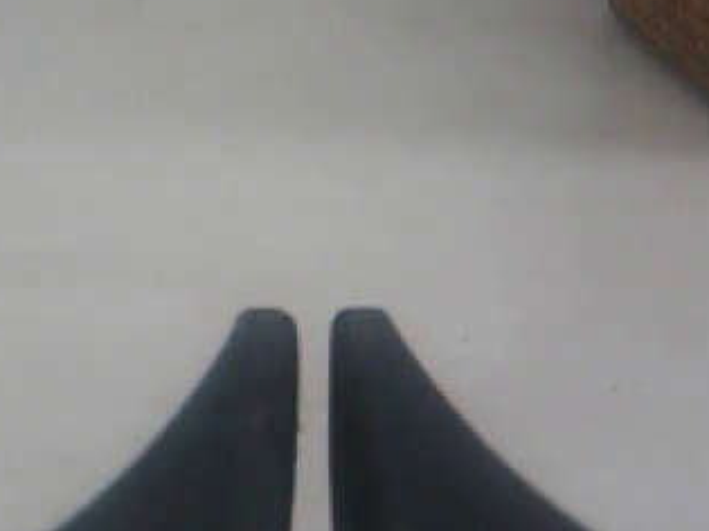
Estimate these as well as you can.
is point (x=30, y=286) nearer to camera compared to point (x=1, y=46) Yes.
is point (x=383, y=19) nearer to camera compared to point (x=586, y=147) No.
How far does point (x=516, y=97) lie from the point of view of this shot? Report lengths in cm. Roughly 52.3 centimeters.
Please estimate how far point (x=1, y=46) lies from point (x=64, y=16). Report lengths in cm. Roughly 4.3 centimeters.
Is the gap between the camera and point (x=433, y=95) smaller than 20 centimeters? No.
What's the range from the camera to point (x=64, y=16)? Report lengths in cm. Roughly 57.7 centimeters.
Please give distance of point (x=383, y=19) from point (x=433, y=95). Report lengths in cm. Roughly 8.3 centimeters.
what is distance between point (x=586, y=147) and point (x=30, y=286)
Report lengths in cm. Roughly 24.5 centimeters.
